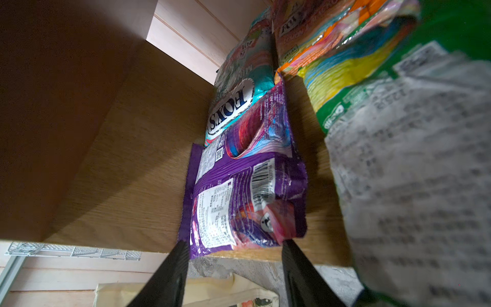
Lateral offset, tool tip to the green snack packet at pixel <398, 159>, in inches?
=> right: 2.2 inches
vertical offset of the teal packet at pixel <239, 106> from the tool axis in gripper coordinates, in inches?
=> up: 1.7 inches
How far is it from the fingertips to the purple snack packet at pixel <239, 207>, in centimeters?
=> 3.0 centimeters
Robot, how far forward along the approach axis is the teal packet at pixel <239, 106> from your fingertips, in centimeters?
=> 13.2 centimeters
